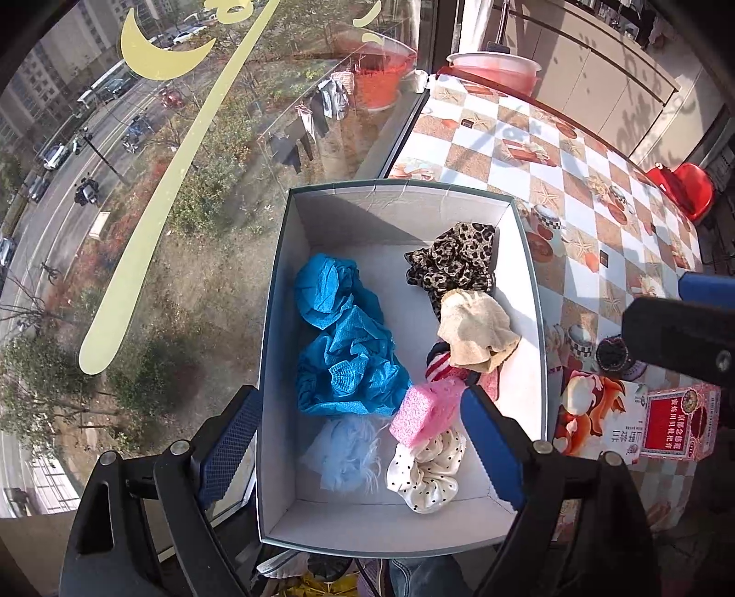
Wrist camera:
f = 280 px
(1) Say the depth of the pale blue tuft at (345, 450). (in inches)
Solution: 8.4 in
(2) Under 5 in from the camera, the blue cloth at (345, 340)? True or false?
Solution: false
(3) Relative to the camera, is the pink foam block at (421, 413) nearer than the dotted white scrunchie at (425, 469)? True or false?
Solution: true
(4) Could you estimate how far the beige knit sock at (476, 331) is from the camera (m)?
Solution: 0.197 m
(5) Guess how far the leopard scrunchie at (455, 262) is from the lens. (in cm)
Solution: 25.5 cm
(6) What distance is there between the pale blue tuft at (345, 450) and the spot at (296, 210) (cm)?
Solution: 21.6 cm
